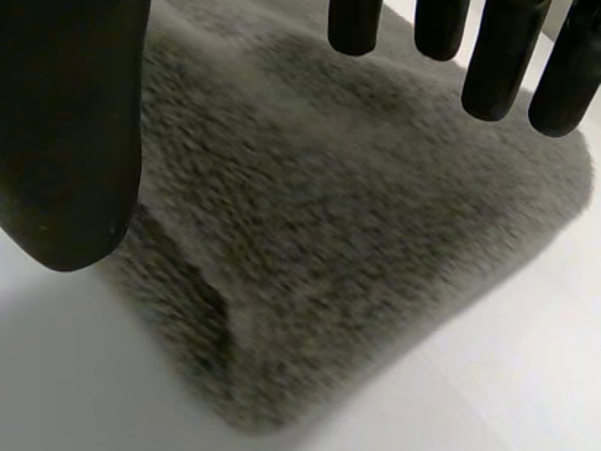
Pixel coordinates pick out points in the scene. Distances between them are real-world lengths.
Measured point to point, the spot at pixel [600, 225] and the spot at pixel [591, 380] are 143 millimeters apart.
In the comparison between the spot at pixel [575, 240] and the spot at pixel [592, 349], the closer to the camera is the spot at pixel [592, 349].
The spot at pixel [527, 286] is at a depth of 289 millimeters.
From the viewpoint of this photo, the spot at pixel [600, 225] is 371 millimeters away.
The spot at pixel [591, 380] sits 266 millimeters from the camera.
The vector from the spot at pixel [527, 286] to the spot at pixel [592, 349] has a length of 45 millimeters.
